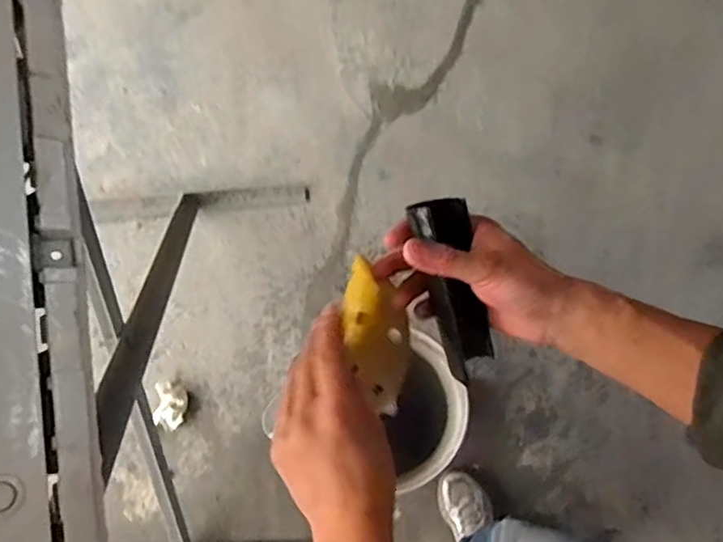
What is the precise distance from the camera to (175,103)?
62.43 inches

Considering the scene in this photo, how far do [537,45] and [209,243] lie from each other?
40.47 inches

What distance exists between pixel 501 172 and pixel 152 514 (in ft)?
3.85

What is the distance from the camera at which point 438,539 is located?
1.32m

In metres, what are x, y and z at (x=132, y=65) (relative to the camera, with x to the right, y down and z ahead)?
(-0.617, -0.553, 1.619)

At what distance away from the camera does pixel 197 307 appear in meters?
1.48

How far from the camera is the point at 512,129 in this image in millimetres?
1550

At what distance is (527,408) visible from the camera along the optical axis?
4.558 feet

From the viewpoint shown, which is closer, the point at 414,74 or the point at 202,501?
the point at 202,501

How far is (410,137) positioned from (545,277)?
3.977 feet

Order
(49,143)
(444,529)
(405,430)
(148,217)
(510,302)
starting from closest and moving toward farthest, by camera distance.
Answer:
(510,302) → (49,143) → (405,430) → (444,529) → (148,217)

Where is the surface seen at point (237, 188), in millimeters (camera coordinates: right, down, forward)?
(-319, -212, 1539)

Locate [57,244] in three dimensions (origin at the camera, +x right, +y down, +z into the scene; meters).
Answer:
(-0.231, -0.020, 0.457)

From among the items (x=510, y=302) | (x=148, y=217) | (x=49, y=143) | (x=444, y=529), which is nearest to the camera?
(x=510, y=302)

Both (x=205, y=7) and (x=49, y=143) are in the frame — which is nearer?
(x=49, y=143)

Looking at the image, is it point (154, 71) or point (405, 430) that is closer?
point (405, 430)

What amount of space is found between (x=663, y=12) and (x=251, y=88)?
43.91 inches

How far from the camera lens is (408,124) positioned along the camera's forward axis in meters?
1.55

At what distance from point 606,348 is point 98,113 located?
1.54 meters

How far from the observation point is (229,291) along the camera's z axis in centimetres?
148.1

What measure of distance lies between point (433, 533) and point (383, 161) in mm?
917

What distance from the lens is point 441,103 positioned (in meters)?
1.56

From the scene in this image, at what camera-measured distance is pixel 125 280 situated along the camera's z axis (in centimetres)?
152.2
